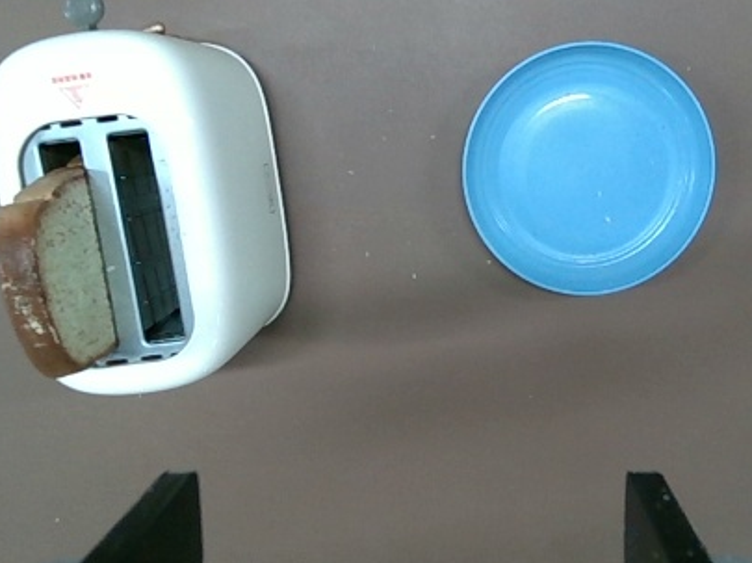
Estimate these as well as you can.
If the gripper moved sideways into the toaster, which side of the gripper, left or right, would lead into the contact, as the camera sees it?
Left.

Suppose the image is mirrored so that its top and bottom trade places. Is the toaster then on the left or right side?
Left.

